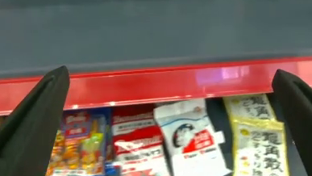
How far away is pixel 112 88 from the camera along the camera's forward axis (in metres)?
0.294

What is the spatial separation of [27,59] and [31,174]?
245 millimetres

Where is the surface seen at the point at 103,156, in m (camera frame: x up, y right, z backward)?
(-0.167, -0.126, -0.636)

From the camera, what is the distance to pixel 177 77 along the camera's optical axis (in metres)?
0.298

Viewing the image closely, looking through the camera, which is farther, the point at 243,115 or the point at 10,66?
the point at 243,115

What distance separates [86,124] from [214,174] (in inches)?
13.59

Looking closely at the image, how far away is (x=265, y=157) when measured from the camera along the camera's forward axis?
2.117ft

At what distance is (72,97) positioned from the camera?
296 mm

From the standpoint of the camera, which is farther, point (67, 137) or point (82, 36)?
point (67, 137)

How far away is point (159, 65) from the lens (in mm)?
298

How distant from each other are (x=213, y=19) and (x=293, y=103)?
0.873 feet

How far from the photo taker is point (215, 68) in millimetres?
299

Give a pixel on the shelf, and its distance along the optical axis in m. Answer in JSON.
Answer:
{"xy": [137, 21], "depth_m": 0.355}

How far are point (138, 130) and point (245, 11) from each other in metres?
0.404

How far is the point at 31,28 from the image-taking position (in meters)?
0.345

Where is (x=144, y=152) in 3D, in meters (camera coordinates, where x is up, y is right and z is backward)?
(-0.154, -0.027, -0.626)

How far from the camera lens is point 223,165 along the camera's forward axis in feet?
2.091

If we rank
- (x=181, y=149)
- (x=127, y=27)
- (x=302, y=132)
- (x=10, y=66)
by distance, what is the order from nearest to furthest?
(x=302, y=132)
(x=10, y=66)
(x=127, y=27)
(x=181, y=149)
